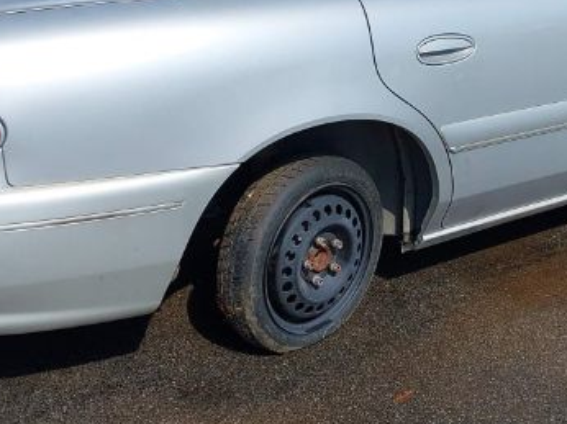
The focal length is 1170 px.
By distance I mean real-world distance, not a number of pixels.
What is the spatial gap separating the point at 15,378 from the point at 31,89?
1010mm

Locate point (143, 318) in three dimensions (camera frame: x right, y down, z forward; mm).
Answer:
(-435, 330, 3702)

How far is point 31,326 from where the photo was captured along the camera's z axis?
2955mm

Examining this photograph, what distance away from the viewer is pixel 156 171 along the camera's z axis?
2908mm

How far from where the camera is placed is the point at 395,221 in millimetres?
3683

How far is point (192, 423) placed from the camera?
10.4 feet

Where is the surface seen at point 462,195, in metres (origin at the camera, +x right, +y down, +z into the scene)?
(0.56, -0.05, 3.61)

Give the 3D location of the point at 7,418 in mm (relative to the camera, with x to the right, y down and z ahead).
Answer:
(-726, 541, 3167)

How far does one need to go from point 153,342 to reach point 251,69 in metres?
1.01

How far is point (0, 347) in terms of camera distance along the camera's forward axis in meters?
3.51

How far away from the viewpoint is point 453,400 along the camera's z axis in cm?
330

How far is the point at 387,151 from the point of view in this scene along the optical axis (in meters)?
3.54

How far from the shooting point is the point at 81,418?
3175 mm

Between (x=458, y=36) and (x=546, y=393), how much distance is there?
41.9 inches

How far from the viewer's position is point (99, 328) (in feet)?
12.0
